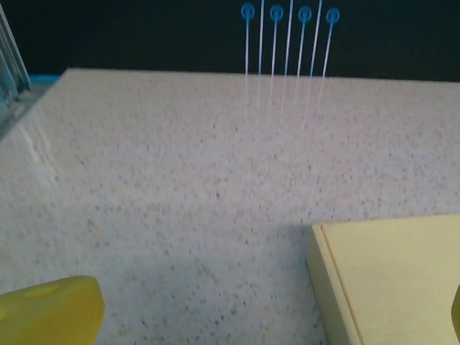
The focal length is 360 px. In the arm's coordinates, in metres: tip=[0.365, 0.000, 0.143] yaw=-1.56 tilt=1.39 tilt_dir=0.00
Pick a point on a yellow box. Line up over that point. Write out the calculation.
Yellow box: at (418, 291)
Spot straight below the gripper: below the picture
Error right in the picture: about 0.087 m
Error up in the picture: about 0.065 m
Picture right, in the arm's axes = (cos(yaw), sin(yaw)) = (cos(-1.56), sin(-1.56)) = (0.011, -1.000)
Picture up, in the arm's axes = (-sin(yaw), cos(yaw)) = (1.000, 0.011)
Move = error right * picture right + error up * picture up = 0.087 * (0.011, -1.000) + 0.065 * (1.000, 0.011) = (0.066, -0.086) m
Target = tip + move = (0.365, 0.000) + (0.066, -0.086) = (0.431, -0.086) m
Distance to move = sqrt(0.066^2 + (-0.086)^2) = 0.108 m
Already lined up (within 0.02 m)? 0.108 >= 0.02, so no
